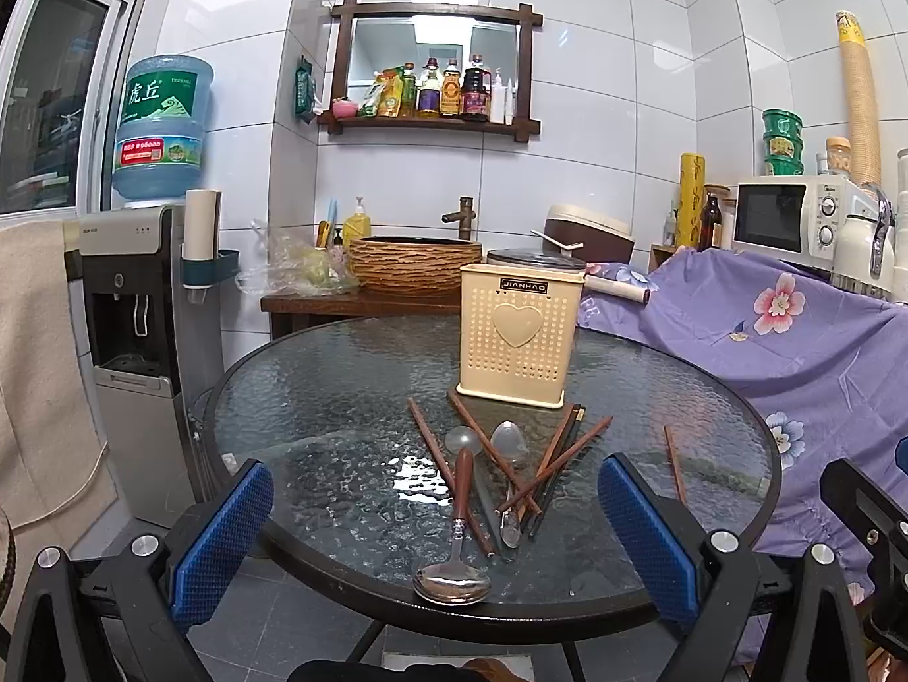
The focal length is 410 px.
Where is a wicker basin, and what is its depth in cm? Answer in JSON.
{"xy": [412, 262], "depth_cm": 100.8}
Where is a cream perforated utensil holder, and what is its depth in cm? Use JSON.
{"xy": [519, 338], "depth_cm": 46.1}
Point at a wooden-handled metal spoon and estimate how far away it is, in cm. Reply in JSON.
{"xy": [456, 559], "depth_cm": 24.3}
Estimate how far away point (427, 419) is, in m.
0.440
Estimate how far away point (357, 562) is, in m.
0.235
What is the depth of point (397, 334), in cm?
75.7
